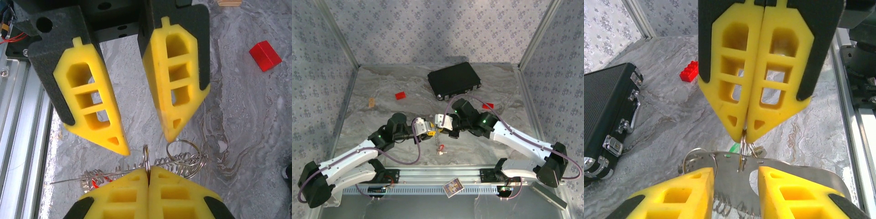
Q1. What's the depth to the red key tag at (93, 182)?
A1. 0.262 m.

Q2. gripper to the red key tag at (93, 182): go left or go right?
A2. Left.

